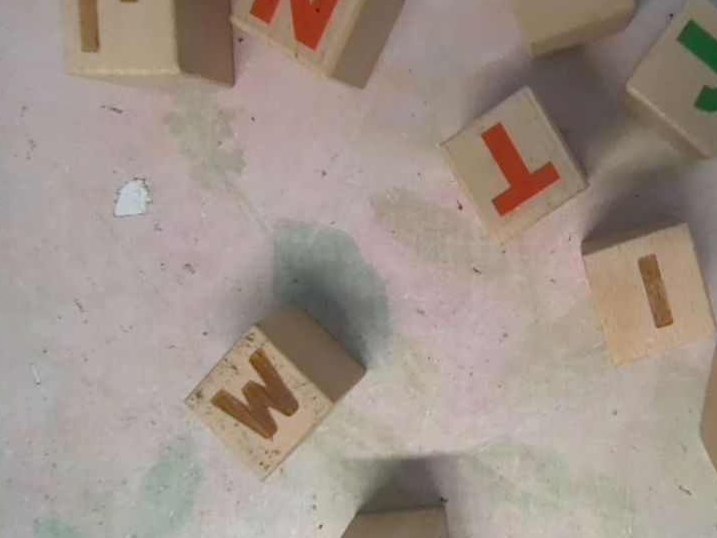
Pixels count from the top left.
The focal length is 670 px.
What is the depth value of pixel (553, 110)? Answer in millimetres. 195
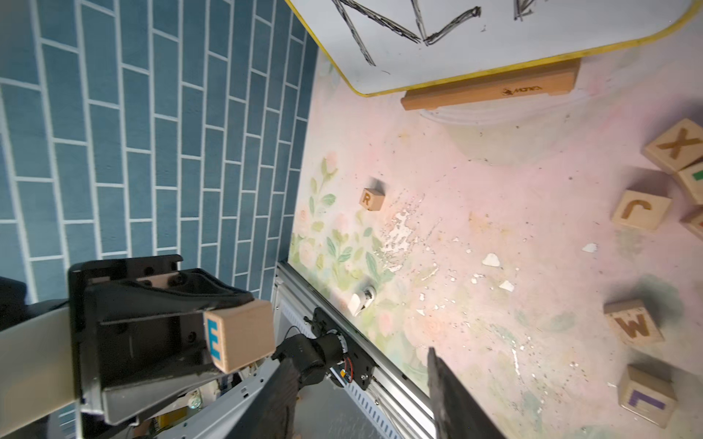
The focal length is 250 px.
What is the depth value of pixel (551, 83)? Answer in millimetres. 240
